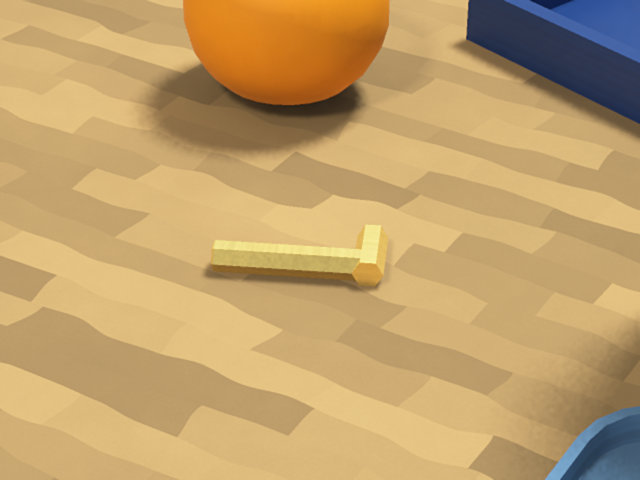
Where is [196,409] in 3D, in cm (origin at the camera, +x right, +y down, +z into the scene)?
(-3.1, 4.2, 45.5)

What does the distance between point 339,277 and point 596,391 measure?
0.08m

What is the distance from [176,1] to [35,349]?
0.21m

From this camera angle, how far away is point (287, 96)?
57.0 cm

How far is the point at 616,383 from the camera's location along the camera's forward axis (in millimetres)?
466

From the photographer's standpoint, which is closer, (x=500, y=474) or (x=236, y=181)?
(x=500, y=474)

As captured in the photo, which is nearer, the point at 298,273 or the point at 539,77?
the point at 298,273

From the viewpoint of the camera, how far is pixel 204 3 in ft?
1.84

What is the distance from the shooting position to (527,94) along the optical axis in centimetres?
59.8

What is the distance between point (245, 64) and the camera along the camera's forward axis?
0.56 meters

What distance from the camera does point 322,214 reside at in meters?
0.53

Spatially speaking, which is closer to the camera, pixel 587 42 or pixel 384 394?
pixel 384 394

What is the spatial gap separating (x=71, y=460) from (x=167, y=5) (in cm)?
25.5

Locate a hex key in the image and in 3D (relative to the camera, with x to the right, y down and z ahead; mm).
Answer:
(307, 258), at (-3, 5, 501)

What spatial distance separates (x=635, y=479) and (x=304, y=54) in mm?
188

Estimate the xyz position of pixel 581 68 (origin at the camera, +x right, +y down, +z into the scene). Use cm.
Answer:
(8.5, -5.6, 59.4)

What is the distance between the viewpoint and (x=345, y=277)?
1.650 ft

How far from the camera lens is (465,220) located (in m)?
0.53
